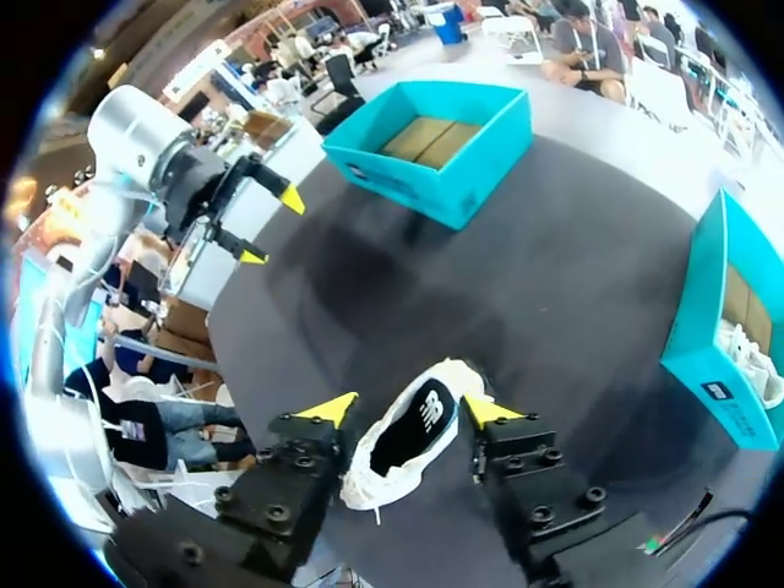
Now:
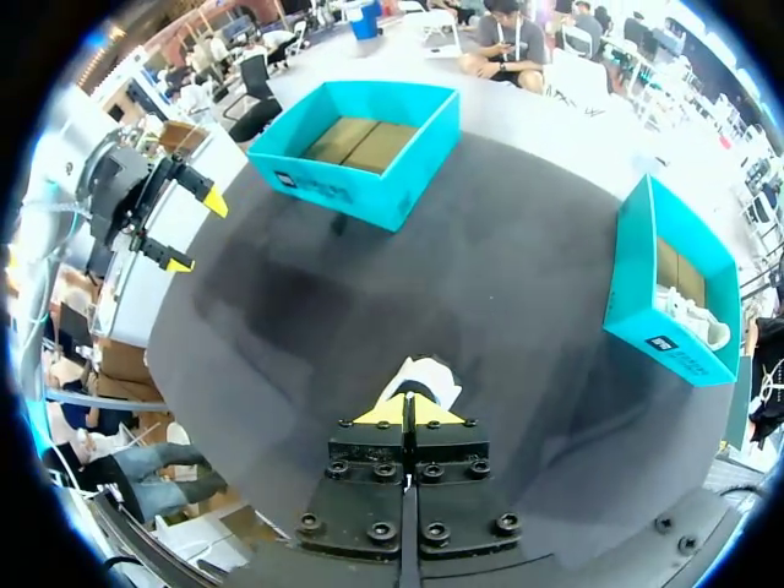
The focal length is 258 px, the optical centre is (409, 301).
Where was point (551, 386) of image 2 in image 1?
[590, 418]
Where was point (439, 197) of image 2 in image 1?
[505, 200]
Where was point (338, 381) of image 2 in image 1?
[376, 368]
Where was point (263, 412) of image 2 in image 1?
[302, 384]
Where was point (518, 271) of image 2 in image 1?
[578, 284]
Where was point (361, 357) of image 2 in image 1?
[403, 348]
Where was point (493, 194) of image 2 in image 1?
[561, 200]
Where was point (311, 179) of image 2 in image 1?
[378, 172]
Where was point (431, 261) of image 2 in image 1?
[489, 263]
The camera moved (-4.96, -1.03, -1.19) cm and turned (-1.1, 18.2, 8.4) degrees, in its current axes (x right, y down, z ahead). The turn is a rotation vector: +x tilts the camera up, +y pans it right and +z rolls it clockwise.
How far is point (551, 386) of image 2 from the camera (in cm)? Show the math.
In image 1: (590, 418)
Lens distortion: too large to triangulate
Depth ≈ 34.8 cm
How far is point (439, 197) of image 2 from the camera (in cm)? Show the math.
In image 1: (505, 200)
Lens distortion: too large to triangulate
Depth ≈ 46.5 cm
